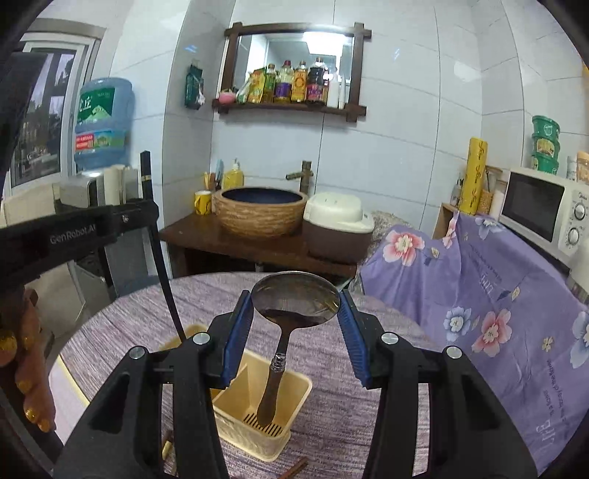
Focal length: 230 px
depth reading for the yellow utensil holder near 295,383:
18.0cm
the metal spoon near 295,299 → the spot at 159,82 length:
102.1cm
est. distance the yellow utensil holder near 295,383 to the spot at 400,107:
118.2cm
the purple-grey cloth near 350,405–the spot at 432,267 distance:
55.9cm
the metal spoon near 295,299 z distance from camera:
10.8cm
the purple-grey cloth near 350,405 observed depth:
27.2cm
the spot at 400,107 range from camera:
89.8cm
